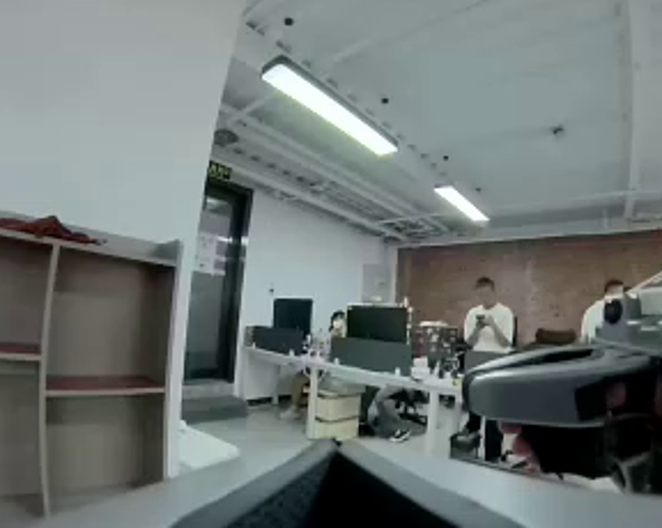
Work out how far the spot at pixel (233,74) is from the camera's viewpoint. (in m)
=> roughly 2.45 m
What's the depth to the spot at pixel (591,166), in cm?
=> roughly 332 cm
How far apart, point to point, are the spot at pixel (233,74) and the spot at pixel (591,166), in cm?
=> roughly 380 cm
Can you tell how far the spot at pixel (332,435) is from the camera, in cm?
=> roughly 308 cm
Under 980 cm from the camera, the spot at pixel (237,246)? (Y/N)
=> Y
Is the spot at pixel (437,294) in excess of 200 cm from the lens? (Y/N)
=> Y
